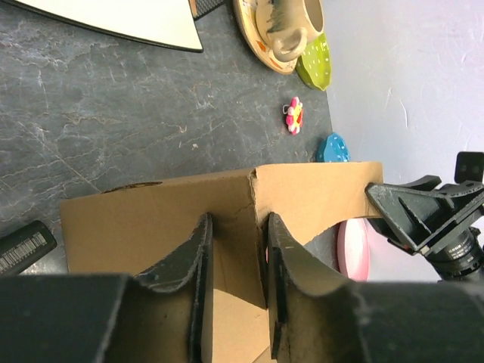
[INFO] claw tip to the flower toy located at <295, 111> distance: 0.423 metres
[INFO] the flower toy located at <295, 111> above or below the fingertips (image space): above
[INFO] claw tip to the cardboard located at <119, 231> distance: 0.085 metres
